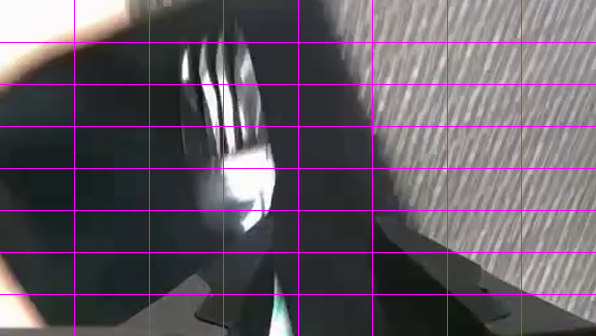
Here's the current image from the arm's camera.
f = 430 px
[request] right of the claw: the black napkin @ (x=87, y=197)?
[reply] no
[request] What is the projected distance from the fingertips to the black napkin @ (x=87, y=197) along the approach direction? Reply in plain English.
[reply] 0.8 in along the approach axis.
